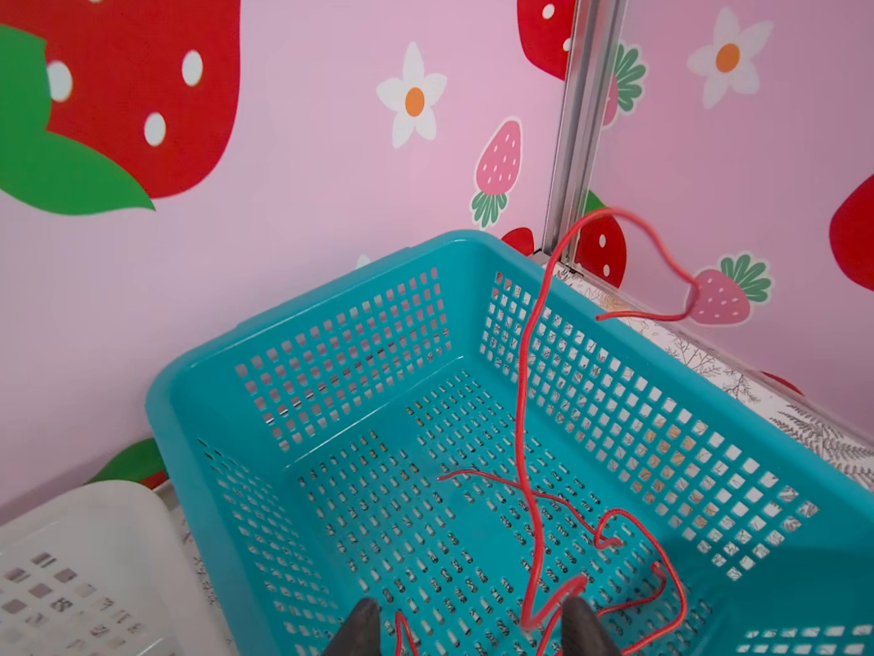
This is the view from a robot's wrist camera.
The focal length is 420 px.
Input: With the white basket at x=52, y=631 as reference, answer right or left: where is the teal basket at x=312, y=420 in the image?
Output: right
Input: down or up in the image to keep the gripper away from the white basket at x=52, y=631?
Output: up
Input: How does the white basket at x=52, y=631 compare with the teal basket at x=312, y=420 in distance from the camera? Answer closer or farther.
Output: closer
